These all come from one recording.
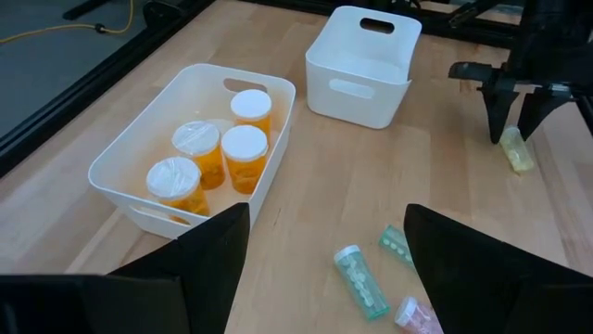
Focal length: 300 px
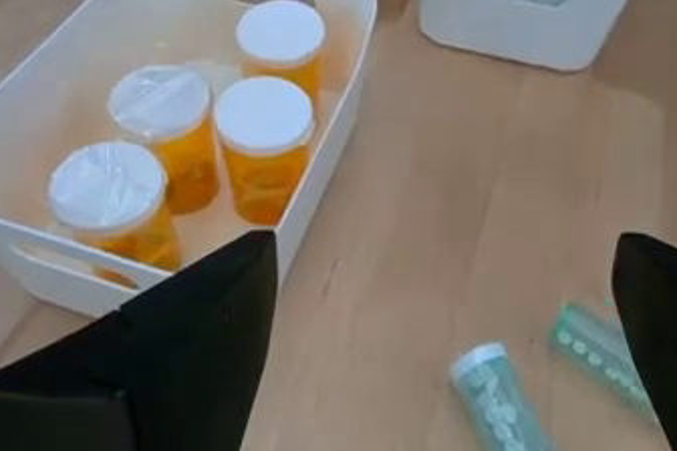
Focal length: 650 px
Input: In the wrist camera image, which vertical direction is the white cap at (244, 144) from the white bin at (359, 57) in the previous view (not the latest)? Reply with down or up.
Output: down
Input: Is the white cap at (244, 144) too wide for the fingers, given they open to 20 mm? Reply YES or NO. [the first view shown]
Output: YES
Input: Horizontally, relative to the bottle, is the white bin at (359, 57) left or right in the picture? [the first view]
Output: right
